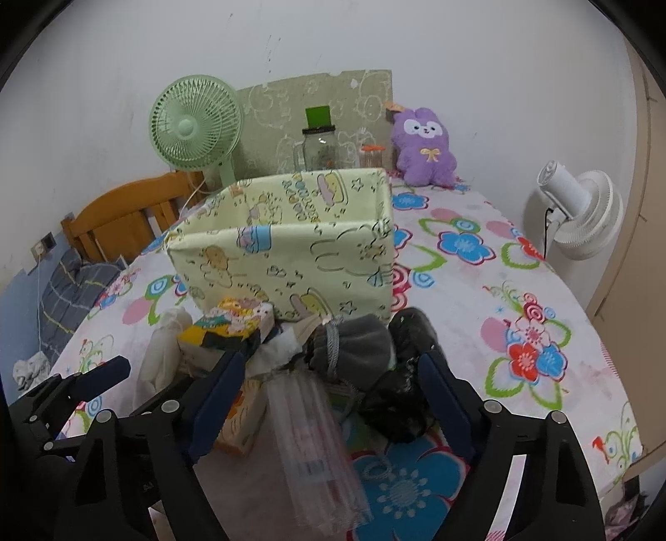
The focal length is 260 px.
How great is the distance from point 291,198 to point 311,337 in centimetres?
19.1

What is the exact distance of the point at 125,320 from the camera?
26.5 centimetres

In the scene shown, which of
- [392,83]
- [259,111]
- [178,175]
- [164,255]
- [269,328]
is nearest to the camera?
[269,328]

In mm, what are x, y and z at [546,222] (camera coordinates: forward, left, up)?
(497, -583, 170)

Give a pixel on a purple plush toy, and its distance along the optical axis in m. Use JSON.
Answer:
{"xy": [424, 150], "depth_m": 0.467}

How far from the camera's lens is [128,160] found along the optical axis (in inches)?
23.47

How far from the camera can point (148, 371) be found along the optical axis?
140 millimetres

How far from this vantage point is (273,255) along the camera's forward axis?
18.4 cm

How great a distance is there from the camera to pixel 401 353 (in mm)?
156

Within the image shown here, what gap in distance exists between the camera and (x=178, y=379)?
15.9 centimetres

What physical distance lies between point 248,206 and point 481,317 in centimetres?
30.5

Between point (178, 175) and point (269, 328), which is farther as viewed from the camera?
point (178, 175)

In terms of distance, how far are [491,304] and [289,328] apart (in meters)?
0.19

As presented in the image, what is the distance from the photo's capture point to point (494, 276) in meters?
0.25

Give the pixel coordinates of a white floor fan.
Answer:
(578, 212)

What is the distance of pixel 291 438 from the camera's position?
119mm

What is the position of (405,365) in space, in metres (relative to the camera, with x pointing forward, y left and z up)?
(0.146, -0.045, -0.049)

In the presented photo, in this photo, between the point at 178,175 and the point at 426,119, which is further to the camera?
the point at 178,175

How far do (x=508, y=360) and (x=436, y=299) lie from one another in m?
0.09
